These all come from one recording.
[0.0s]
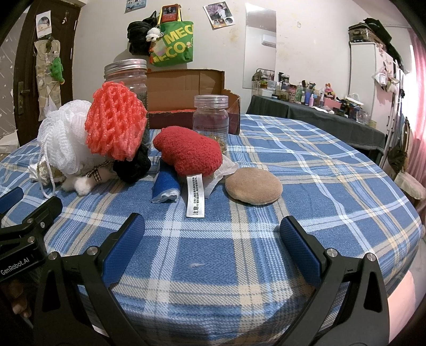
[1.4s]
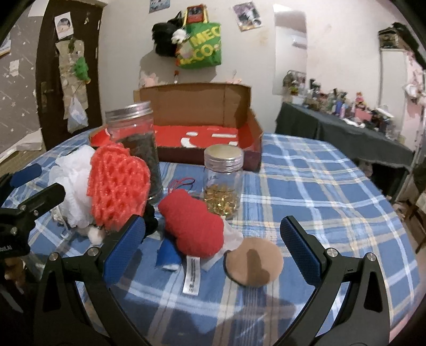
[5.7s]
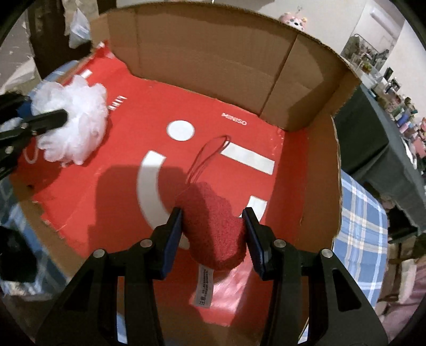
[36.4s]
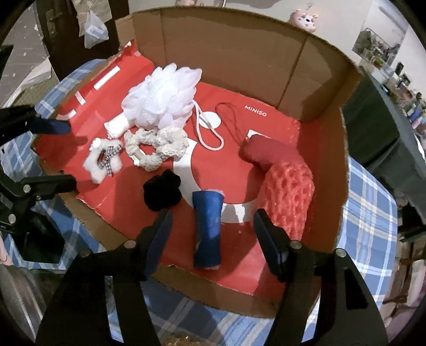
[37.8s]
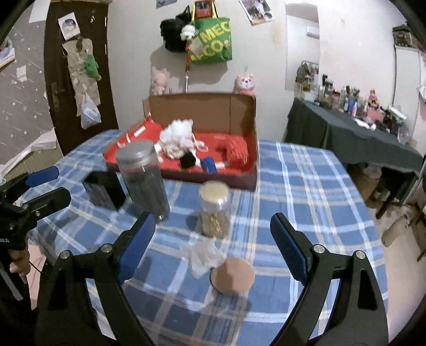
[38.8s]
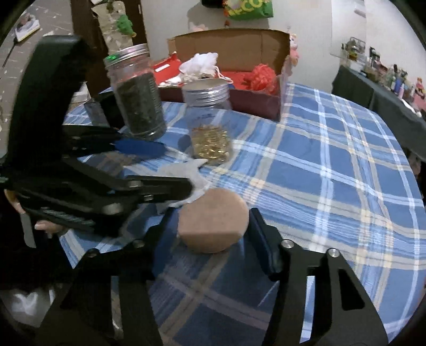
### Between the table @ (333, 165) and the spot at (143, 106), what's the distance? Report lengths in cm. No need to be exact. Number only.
23

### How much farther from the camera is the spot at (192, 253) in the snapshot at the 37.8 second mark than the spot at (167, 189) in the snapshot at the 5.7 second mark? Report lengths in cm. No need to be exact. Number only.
4

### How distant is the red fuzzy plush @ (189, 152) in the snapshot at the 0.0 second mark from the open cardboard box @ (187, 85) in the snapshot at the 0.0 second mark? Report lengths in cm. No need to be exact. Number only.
44

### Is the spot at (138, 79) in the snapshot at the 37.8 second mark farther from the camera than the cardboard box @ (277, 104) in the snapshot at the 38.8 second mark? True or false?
True.

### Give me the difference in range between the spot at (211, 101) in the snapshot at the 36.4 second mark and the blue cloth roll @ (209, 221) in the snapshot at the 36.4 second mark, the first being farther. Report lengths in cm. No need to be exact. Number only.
9

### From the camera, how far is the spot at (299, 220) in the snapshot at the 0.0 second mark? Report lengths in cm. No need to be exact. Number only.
11

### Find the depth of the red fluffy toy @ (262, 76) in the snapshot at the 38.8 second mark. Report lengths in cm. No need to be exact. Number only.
24

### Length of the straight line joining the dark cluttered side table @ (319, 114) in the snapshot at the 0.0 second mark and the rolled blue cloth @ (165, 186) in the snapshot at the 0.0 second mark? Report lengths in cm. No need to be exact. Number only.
97

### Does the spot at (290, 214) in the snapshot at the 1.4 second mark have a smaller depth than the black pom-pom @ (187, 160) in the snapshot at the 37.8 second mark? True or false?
True.

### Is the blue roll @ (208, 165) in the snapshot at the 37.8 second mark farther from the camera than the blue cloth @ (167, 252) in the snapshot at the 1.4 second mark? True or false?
True.

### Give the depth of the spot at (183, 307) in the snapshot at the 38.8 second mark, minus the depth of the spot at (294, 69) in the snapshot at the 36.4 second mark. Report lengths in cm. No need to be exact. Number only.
-9

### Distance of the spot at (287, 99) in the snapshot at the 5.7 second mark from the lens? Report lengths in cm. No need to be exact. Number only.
18

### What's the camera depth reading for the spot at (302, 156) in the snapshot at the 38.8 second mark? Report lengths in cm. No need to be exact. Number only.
16

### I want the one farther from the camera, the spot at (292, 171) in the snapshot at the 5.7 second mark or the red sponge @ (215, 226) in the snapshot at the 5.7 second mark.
spot at (292, 171) in the snapshot at the 5.7 second mark

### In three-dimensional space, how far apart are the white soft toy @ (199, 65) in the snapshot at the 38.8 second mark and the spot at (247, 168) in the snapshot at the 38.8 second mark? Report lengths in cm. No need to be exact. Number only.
29

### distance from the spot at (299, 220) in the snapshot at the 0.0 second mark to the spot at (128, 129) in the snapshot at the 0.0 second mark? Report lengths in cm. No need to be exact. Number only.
15

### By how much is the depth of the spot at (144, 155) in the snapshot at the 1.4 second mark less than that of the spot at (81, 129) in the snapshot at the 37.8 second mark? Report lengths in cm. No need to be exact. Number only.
98

